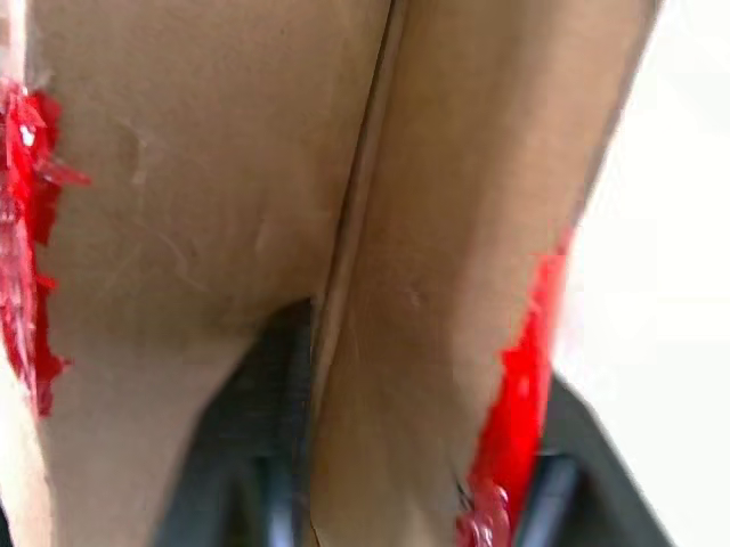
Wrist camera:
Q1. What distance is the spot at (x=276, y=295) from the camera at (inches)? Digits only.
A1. 3.5

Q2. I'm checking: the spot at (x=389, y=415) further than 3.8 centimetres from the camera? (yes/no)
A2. Yes

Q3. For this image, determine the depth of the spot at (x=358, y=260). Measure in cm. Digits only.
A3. 9.0

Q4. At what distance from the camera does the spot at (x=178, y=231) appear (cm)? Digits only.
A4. 7.1

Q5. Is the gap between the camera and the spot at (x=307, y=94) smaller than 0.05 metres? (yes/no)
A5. No

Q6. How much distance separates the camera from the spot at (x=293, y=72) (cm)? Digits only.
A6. 7.4

